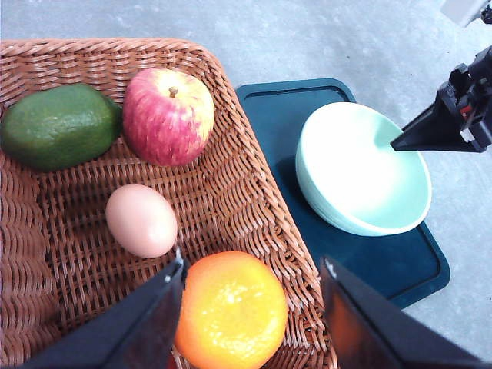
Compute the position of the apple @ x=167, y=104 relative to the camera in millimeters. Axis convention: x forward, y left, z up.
253, 64, 58
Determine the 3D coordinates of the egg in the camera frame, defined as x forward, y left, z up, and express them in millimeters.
241, 79, -24
